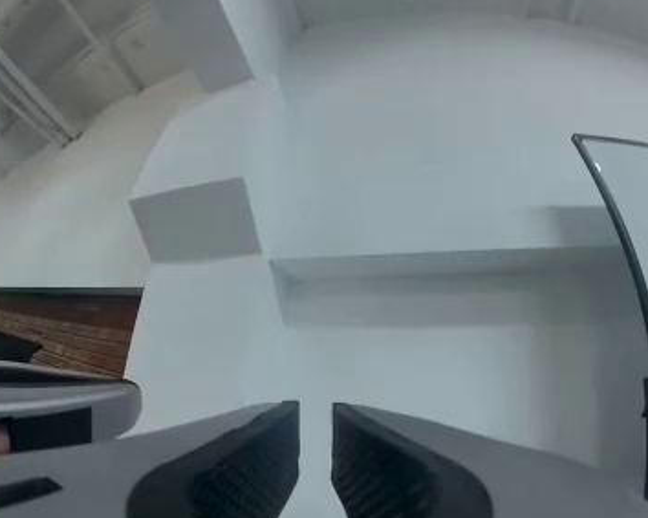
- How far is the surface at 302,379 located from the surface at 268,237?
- 39.8 centimetres.
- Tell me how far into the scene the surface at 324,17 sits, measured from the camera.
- 140.5 centimetres.
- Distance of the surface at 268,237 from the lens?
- 72.5 centimetres.
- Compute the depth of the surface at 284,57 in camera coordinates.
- 119.5 centimetres.
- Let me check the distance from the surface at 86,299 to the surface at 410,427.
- 153.4 centimetres.
